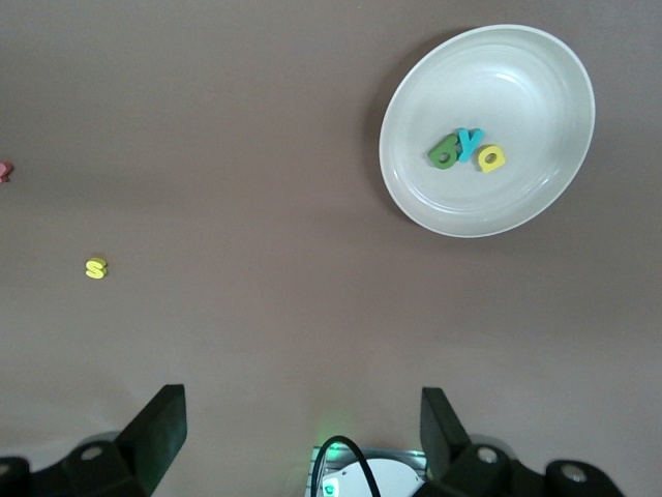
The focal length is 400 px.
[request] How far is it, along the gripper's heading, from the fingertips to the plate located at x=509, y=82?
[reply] Moving straight along its axis, the tool tip reaches the level of the plate located at x=509, y=82 after 22.3 centimetres.
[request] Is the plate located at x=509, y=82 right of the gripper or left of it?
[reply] Relative to the end effector, the plate located at x=509, y=82 falls on the right.
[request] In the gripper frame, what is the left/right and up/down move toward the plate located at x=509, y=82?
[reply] The in-plane displacement from the gripper axis to the plate located at x=509, y=82 amounts to 17.5 centimetres right and 18.9 centimetres up.
